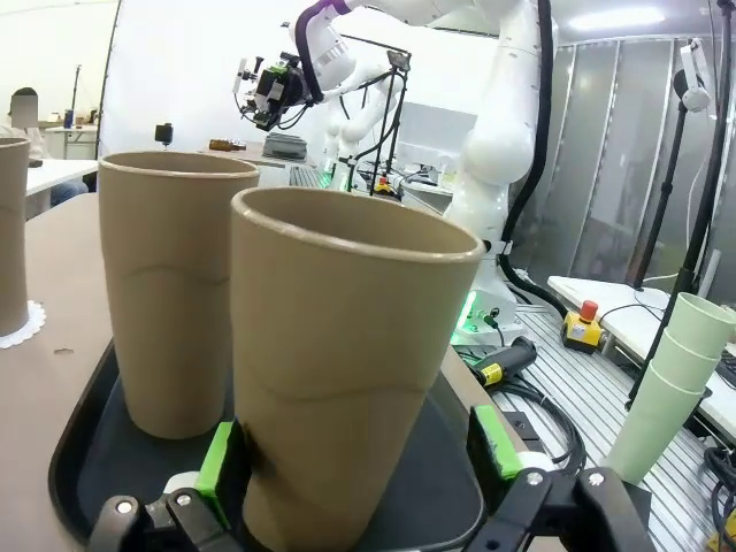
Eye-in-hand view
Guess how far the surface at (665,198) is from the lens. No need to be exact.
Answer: 1.00 m
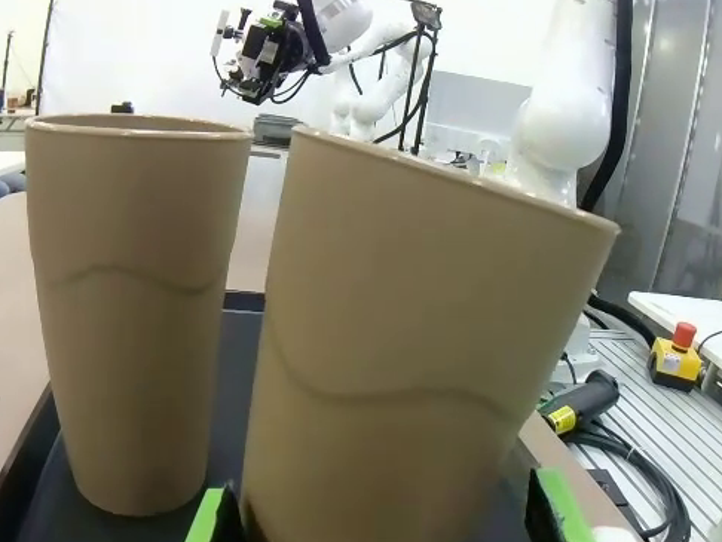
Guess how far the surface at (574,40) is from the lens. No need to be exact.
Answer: 0.60 m
